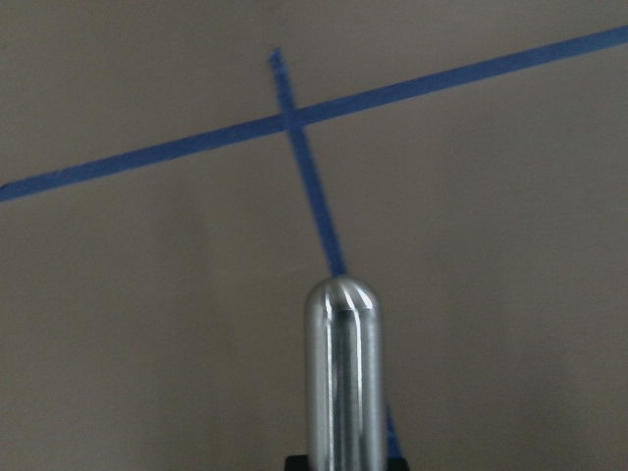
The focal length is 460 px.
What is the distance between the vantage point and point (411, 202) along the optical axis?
253 mm

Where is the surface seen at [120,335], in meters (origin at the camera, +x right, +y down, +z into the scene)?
(-0.106, 0.053, 0.250)

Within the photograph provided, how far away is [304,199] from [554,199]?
14.0cm

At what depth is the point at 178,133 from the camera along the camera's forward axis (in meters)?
0.252

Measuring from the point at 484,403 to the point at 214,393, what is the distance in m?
0.148

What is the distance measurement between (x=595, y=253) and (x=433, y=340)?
0.104m

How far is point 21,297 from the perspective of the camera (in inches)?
9.83

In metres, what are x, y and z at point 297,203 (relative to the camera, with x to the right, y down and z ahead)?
(-0.009, -0.019, 0.252)

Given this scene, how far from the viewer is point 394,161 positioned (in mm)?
254

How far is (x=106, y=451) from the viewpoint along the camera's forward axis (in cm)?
24.9

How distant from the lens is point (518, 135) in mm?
255

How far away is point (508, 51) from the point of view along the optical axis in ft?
0.841

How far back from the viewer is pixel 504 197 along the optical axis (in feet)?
0.834

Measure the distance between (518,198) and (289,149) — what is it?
0.427 feet

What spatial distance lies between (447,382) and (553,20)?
0.213 metres

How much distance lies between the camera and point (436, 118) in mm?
254

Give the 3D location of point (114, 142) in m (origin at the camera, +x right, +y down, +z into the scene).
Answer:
(-0.110, -0.053, 0.252)

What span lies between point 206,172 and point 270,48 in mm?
77
